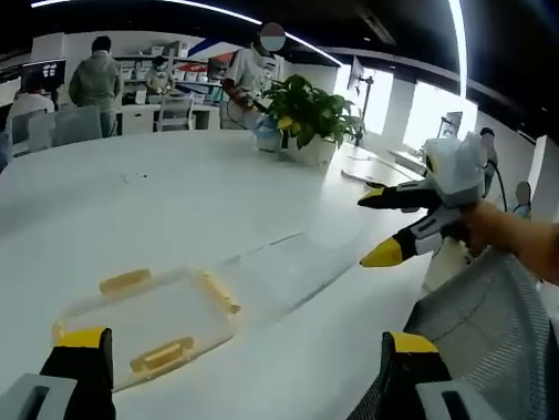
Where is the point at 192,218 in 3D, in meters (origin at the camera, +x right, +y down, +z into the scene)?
(-0.151, 0.015, 0.387)

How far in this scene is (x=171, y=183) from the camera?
500 millimetres

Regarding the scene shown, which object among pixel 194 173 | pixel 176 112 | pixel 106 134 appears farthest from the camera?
pixel 176 112

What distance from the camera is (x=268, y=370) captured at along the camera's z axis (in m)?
0.18

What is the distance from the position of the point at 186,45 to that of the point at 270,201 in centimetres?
596.8

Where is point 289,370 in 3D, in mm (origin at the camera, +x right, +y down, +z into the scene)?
(14, 153, 187)

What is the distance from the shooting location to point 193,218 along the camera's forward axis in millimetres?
388

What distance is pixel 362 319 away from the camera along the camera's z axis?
265 millimetres

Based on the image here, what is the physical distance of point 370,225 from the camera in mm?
528

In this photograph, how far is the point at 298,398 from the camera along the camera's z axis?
0.528 feet

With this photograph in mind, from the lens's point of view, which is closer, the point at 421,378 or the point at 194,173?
the point at 421,378

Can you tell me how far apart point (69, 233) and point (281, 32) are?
1.98 metres

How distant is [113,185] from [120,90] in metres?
2.41

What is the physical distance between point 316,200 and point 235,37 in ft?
20.38

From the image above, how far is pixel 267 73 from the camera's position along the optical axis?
1.56 m

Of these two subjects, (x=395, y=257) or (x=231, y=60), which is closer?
(x=395, y=257)

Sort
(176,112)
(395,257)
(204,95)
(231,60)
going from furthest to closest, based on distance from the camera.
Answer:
(204,95), (176,112), (231,60), (395,257)

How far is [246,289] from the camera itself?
0.27 metres

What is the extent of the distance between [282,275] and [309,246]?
95 mm

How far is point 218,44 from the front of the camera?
4699 millimetres

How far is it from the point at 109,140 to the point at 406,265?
44.98 inches

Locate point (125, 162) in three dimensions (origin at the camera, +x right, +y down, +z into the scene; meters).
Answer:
(-0.452, -0.150, 0.579)
